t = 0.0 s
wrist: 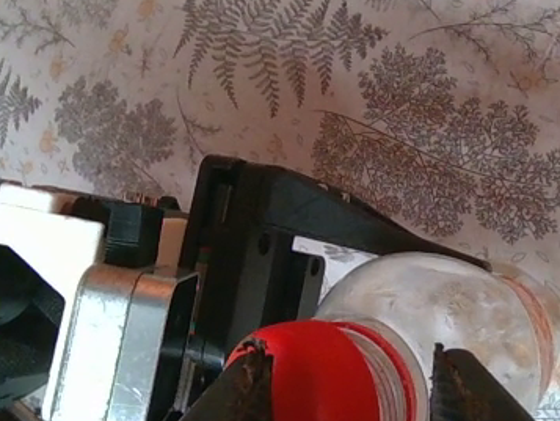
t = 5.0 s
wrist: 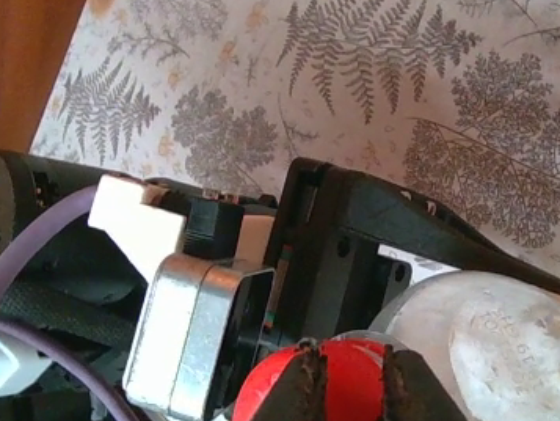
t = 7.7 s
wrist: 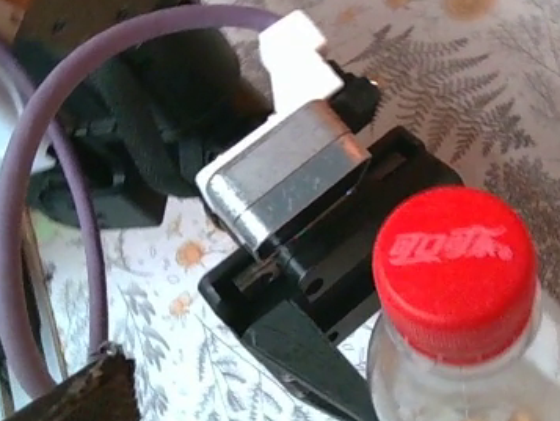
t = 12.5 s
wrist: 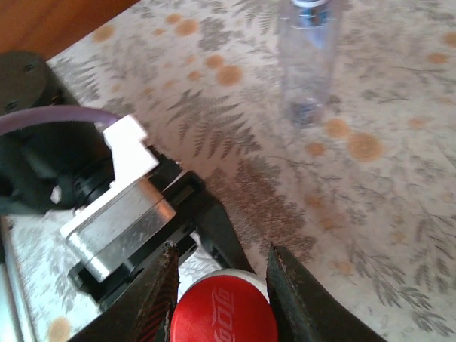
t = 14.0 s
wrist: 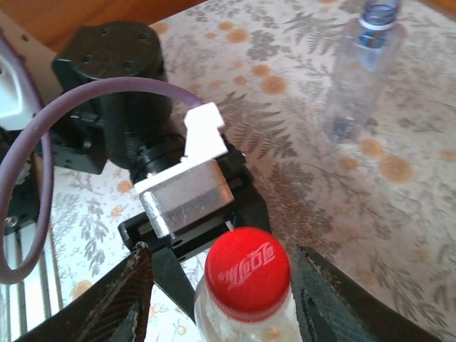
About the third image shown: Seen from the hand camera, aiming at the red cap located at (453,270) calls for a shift up.
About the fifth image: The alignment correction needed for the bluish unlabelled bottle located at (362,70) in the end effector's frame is 14.5 centimetres to the right and 2.3 centimetres up.
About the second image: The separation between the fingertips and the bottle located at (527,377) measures 7.5 centimetres.
